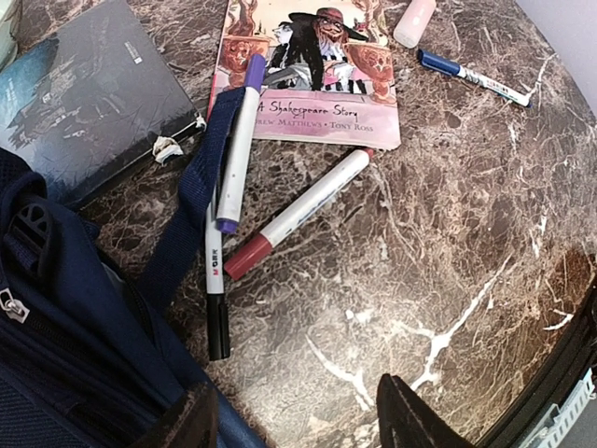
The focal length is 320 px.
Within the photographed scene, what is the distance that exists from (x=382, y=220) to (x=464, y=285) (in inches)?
3.31

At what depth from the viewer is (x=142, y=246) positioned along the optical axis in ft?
0.606

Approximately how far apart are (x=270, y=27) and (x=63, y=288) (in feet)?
0.750

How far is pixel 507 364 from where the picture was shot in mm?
213

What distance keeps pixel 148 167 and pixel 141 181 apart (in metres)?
0.010

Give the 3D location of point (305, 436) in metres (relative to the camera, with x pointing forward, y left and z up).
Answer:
(0.182, -0.010, -0.141)

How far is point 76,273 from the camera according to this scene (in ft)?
0.421

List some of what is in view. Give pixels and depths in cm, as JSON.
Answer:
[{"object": "loose pens", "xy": [298, 213], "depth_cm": 19.6}]

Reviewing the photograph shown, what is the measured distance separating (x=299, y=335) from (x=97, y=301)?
12.0 centimetres

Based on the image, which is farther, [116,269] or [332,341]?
[332,341]

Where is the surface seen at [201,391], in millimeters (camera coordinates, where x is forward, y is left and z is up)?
(79, 25, -46)

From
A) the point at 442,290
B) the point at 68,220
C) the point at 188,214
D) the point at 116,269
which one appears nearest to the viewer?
the point at 68,220

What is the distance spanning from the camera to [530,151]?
249mm

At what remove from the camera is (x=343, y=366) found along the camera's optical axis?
0.193 meters

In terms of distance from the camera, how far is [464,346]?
20.9cm

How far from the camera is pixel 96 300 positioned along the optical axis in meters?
0.128

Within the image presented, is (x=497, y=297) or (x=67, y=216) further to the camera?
(x=497, y=297)

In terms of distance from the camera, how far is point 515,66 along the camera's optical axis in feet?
0.877
